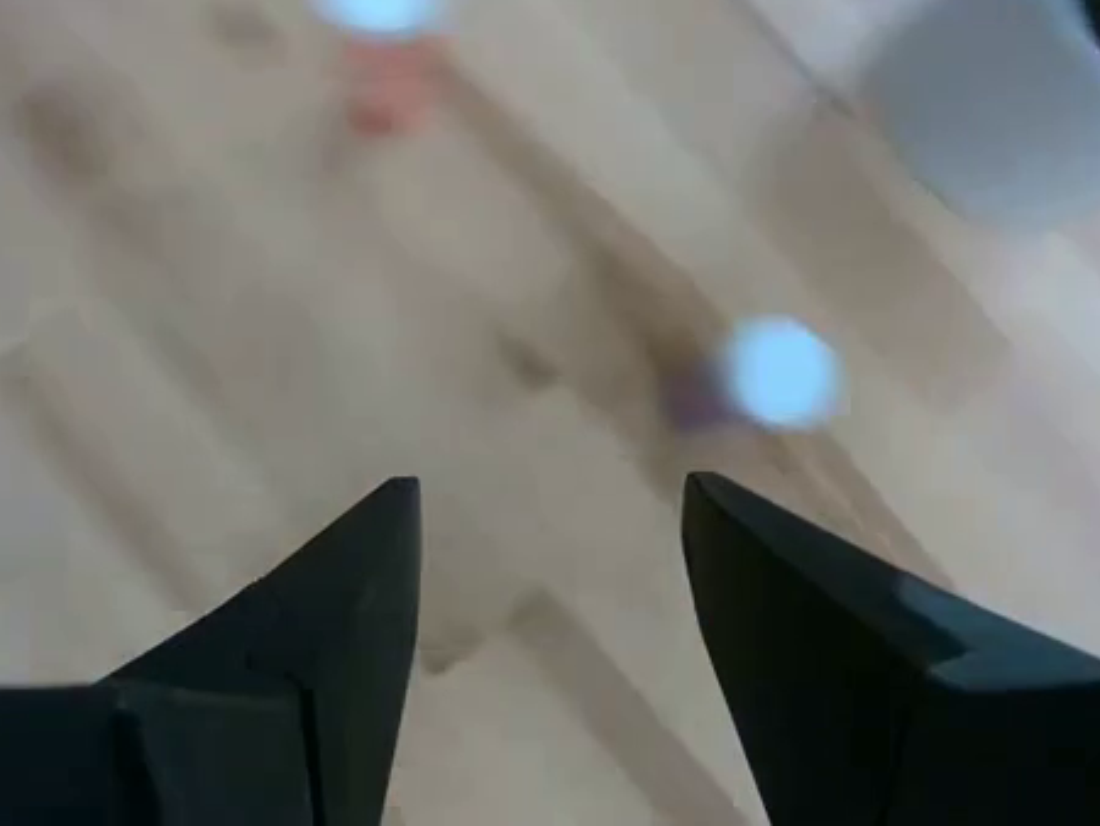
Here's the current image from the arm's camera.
Measured from the camera, the white cap at <778, 360> is 194 mm away.
From the image, the width of the white cap at <778, 360> is estimated at 29 mm.
